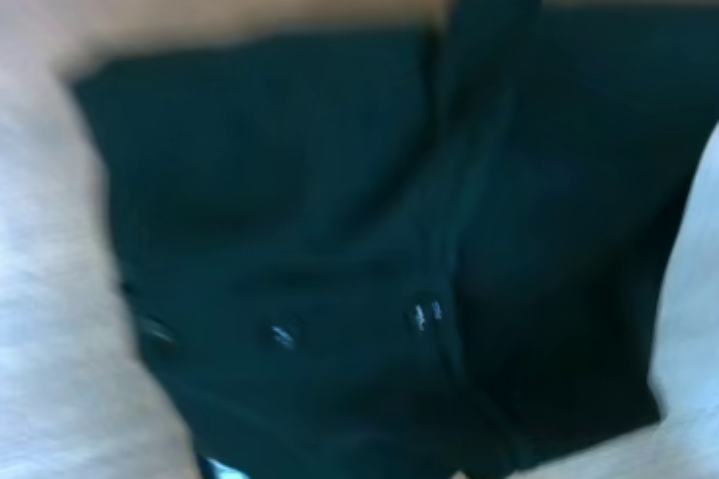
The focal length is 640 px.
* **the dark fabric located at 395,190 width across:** 9.7 inches.
